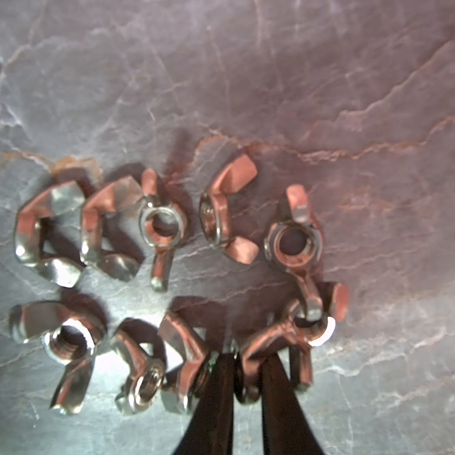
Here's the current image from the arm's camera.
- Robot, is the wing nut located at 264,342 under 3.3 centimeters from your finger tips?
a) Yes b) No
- a)
